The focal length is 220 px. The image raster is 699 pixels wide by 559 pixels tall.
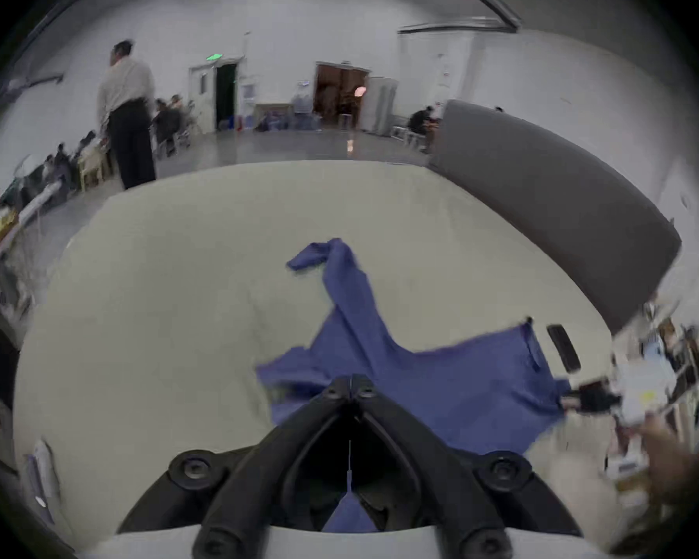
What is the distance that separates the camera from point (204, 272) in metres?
0.442

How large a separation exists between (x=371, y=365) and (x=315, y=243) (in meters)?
0.330

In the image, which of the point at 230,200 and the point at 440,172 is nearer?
the point at 230,200

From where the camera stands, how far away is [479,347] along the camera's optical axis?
38.3 centimetres

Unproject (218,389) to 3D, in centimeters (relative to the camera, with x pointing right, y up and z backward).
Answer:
(-20.4, -17.2, -28.1)

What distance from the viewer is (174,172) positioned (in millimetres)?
2227

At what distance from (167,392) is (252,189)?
738 millimetres

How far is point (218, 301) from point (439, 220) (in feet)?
2.367

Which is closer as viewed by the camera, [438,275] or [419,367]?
[419,367]

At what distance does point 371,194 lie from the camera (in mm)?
817

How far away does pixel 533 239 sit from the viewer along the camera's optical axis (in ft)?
2.563

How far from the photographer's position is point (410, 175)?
3.557 ft

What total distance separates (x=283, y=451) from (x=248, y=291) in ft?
1.328

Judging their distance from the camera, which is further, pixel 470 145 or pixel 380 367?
pixel 470 145

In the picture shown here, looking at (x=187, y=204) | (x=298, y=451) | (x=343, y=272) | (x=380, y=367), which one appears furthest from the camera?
(x=187, y=204)

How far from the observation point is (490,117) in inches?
30.40

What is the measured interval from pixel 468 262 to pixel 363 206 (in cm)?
38.3

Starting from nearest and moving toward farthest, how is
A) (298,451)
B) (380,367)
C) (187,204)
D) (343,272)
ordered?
(298,451) < (380,367) < (343,272) < (187,204)

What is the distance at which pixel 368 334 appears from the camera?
0.376m

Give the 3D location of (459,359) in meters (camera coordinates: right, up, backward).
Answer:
(0.194, -0.141, -0.346)

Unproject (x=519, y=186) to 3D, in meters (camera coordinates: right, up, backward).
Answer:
(0.785, 0.432, -0.776)

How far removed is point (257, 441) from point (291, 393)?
0.091m

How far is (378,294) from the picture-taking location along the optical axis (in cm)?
46.3
